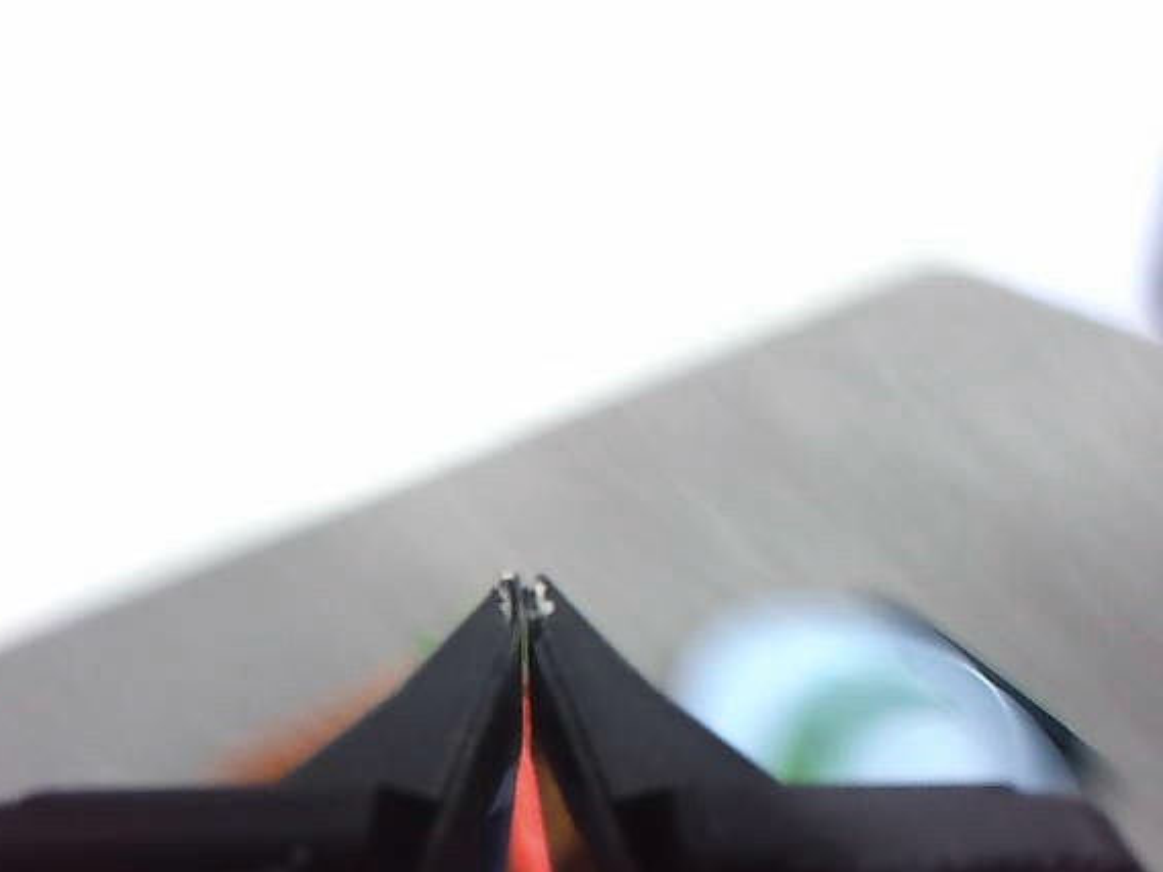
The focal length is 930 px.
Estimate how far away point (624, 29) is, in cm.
78.8
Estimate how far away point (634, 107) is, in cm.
82.8
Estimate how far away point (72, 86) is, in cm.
59.2
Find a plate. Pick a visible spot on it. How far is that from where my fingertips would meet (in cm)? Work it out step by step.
Where the fingertips would meet: at (531, 642), depth ≈ 12.3 cm
Plate: at (836, 695), depth ≈ 61.0 cm
Ahead = object depth - fingertip depth = 61.0 - 12.3 = 48.7 cm
Right of the fingertips ≈ 20.3 cm
Down from the fingertips ≈ 15.1 cm
Total distance = √(ahead² + right² + down²) = √(48.7² + 20.3² + 15.1²) = 54.9 cm
